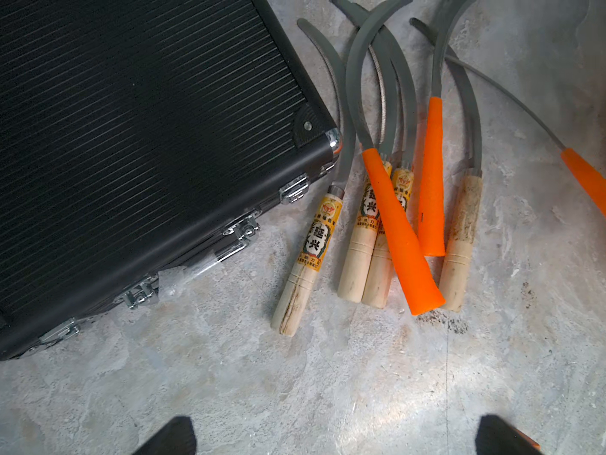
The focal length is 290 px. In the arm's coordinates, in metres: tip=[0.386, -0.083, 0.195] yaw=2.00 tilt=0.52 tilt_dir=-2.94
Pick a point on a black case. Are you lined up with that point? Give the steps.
Black case: pixel (126, 124)
Going straight down, the gripper lands at: (311, 324)
Error right in the image ≈ -0.132 m
Error up in the image ≈ 0.147 m
Image right, in the arm's axes = (cos(yaw), sin(yaw)) = (cos(2.00), sin(2.00)) = (-0.416, 0.909)
Image up, in the arm's axes = (-sin(yaw), cos(yaw)) = (-0.909, -0.416)
Move = error right · image right + error up · image up = -0.132 · (-0.416, 0.909) + 0.147 · (-0.909, -0.416) = (-0.079, -0.181) m
Target = tip + move = (0.386, -0.083) + (-0.079, -0.181) = (0.307, -0.264) m
Distance to move = √((-0.079)² + (-0.181)²) = 0.197 m
Lined up (within 0.02 m)? 0.197 ≥ 0.02, so no
